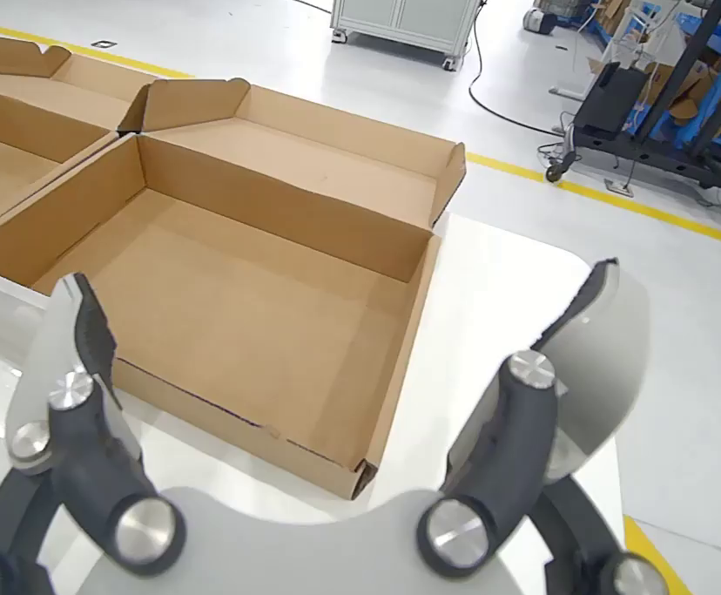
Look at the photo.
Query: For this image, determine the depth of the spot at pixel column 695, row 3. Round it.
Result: The spot at pixel column 695, row 3 appears at a camera distance of 1.72 m.
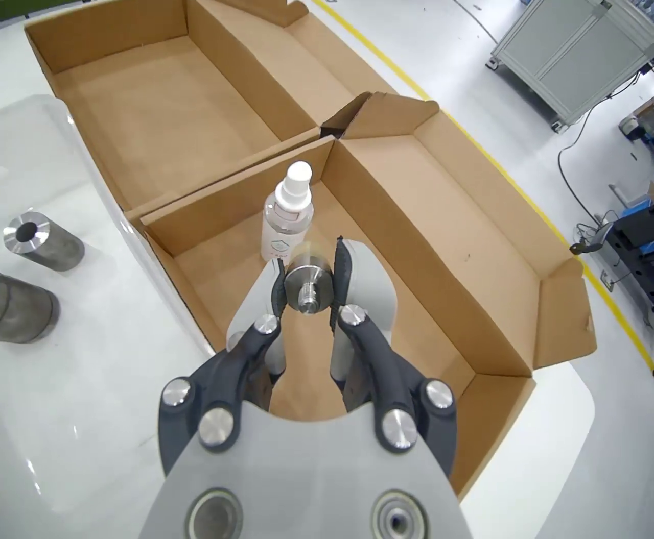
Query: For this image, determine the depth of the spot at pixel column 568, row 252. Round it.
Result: The spot at pixel column 568, row 252 appears at a camera distance of 0.34 m.
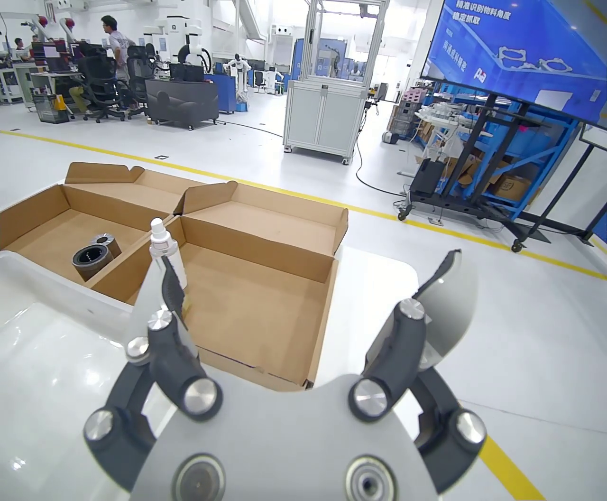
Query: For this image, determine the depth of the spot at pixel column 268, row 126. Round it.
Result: The spot at pixel column 268, row 126 appears at a camera distance of 4.00 m.
